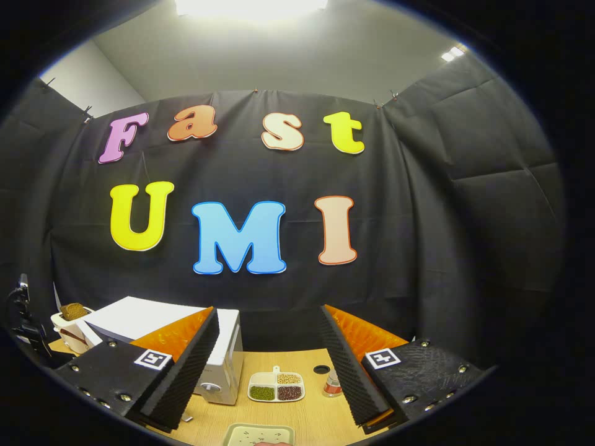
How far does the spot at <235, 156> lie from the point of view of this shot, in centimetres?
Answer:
73 centimetres
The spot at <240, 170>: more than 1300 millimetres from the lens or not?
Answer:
nope
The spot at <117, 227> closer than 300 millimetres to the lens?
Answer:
nope
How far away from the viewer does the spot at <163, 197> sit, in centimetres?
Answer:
64 centimetres
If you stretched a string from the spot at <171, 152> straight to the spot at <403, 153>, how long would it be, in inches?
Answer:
40 inches
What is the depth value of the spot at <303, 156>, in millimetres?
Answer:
788 millimetres
